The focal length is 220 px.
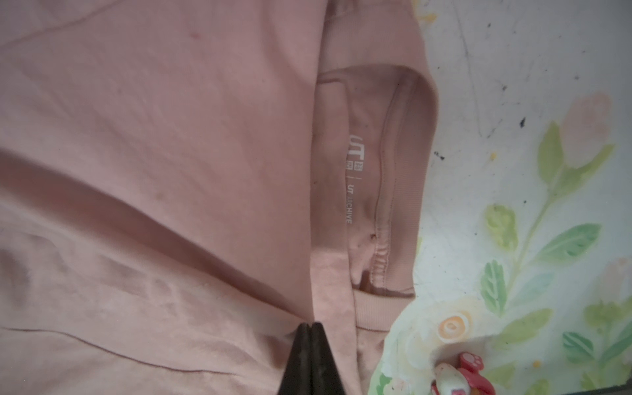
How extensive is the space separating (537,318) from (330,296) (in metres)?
0.185

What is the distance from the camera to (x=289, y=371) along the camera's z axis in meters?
0.066

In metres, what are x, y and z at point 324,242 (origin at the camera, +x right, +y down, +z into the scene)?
(0.009, 0.021, 0.136)

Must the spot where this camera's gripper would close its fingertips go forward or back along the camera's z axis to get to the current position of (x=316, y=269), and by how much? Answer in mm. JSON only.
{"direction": "forward", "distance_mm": 45}

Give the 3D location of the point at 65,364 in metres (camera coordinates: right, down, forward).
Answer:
(-0.160, 0.096, 0.144)

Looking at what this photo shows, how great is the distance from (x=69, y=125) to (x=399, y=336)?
0.237 m

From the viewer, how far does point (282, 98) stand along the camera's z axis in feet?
0.359

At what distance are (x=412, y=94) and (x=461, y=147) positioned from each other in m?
0.050

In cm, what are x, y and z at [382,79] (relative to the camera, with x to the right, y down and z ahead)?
(4.0, -6.5, 12.0)

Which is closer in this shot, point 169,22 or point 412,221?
point 169,22

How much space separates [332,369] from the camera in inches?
2.63

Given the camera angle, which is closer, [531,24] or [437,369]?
[531,24]

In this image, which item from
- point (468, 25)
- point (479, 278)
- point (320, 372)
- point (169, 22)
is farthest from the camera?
point (479, 278)

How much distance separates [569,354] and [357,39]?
12.03 inches

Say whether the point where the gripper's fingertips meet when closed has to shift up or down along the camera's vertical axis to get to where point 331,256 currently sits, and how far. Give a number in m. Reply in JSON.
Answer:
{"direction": "up", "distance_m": 0.021}

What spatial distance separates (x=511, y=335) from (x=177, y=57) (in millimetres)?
298

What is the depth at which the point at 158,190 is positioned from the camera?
4.42 inches

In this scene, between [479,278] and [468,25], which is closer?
[468,25]

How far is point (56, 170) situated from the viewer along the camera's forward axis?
0.108 m

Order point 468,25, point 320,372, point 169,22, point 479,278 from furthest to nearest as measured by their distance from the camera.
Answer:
point 479,278 > point 468,25 > point 169,22 > point 320,372

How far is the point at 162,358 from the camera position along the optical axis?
14.5 cm

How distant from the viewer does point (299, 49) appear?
10.6cm

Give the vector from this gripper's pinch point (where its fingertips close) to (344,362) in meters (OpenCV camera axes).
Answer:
(0.025, 0.048, 0.055)

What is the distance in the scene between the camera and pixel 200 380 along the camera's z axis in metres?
0.152

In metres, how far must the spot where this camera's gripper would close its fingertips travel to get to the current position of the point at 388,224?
0.076

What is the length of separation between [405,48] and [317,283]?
0.133 m

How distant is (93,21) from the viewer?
9.9 centimetres
